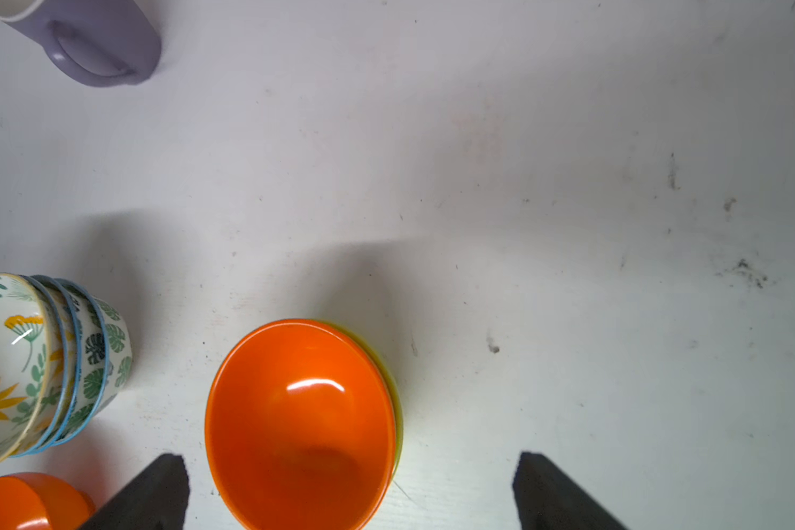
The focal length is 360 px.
Laterally, the orange bowl @ (23, 513) lies away from the gripper tips by 27.9cm to the left.
The TCP, moving up or down in the tool frame to center on the orange bowl @ (23, 513), needs to go 22.2cm down.
The orange bowl @ (23, 513) lies at roughly 30.5cm from the camera.
